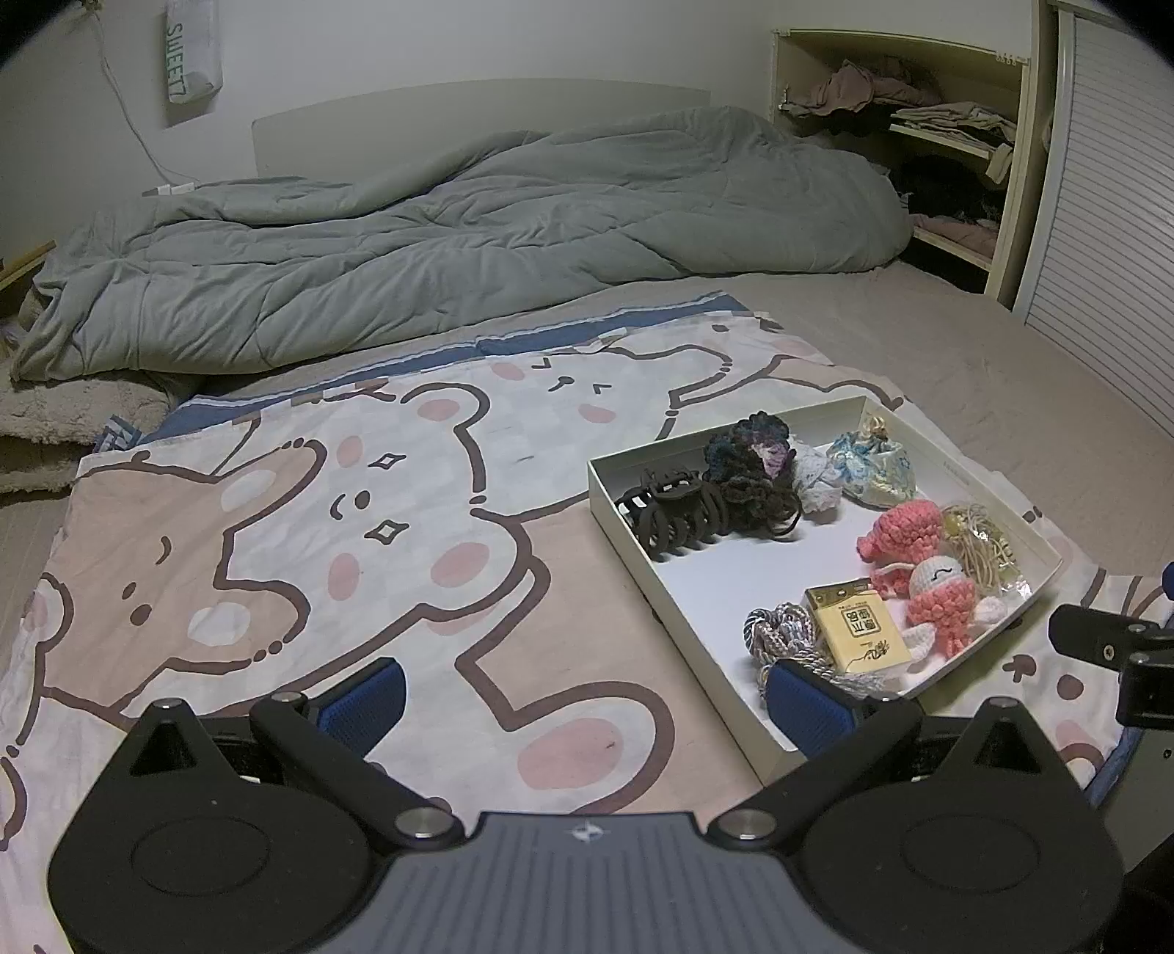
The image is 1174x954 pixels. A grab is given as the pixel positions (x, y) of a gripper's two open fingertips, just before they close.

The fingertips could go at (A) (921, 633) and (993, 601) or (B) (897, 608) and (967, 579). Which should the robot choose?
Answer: B

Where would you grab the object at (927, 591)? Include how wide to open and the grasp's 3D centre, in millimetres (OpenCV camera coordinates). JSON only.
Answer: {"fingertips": [[869, 553], [948, 541]], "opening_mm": 81, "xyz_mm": [242, 8, 355]}

